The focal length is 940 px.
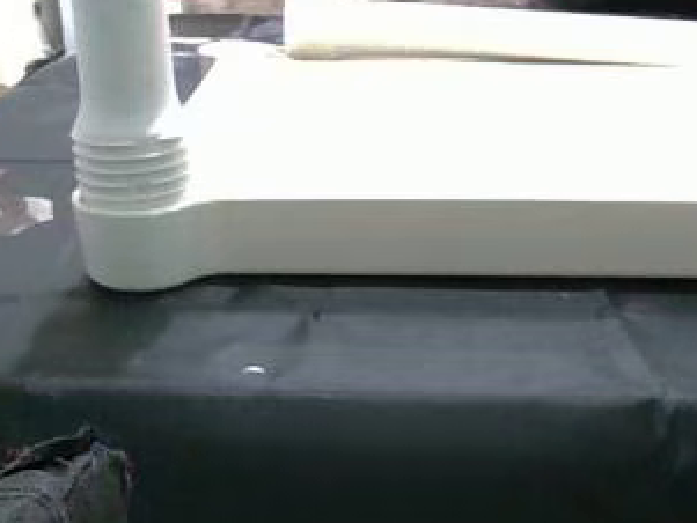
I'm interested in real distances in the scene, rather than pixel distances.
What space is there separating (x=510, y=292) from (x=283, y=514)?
0.133m

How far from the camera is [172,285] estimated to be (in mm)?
360

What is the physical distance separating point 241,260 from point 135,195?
0.150ft

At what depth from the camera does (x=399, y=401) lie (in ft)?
0.939

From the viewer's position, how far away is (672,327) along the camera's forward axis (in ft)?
1.082

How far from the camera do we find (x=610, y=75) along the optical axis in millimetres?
597

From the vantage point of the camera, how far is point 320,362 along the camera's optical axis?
308 millimetres

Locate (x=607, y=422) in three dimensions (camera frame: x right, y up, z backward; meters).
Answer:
(0.078, -0.048, -0.276)

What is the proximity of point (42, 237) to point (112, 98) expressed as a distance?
0.352 ft

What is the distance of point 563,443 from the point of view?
0.889ft

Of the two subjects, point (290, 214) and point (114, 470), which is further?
point (290, 214)

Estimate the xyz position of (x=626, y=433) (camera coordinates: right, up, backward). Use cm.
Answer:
(8.2, -5.1, -27.2)

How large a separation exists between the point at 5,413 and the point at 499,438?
15.1 cm

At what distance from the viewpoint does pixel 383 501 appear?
0.272 metres

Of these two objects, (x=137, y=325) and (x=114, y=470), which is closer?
(x=114, y=470)

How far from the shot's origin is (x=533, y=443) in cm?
27.2

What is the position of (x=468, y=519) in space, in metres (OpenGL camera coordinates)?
(0.036, -0.077, -0.271)

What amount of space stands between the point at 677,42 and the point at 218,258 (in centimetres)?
38.5

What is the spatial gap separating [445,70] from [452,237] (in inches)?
10.90

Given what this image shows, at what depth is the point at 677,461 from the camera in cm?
26.7
